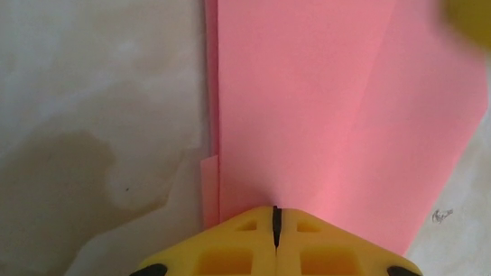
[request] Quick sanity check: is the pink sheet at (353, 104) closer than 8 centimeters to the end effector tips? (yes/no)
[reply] Yes.
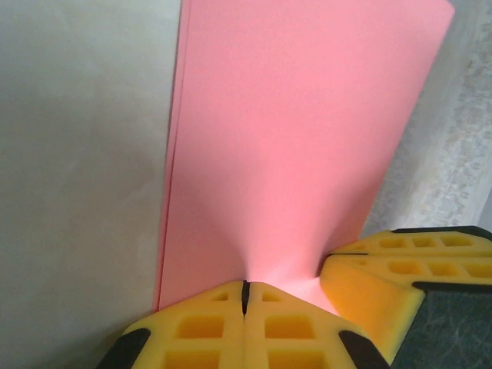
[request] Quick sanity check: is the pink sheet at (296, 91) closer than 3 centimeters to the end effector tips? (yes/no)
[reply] No.
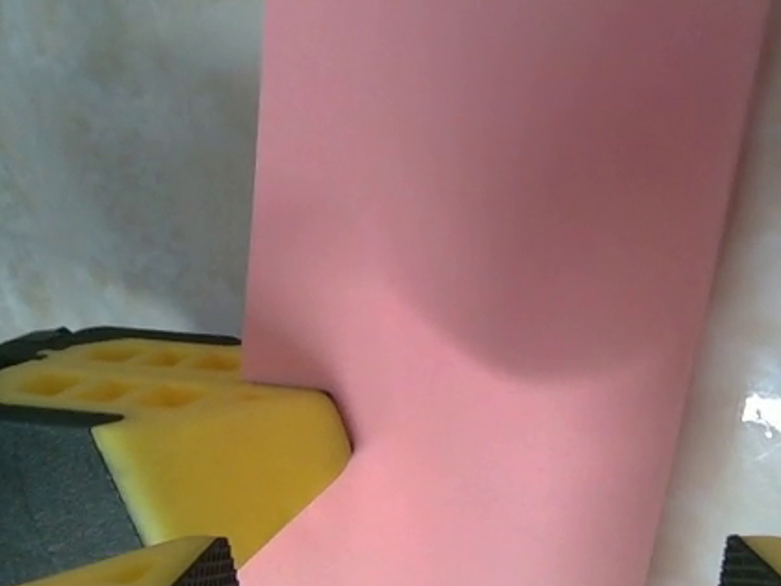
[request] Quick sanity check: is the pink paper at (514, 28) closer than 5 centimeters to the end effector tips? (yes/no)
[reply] No.
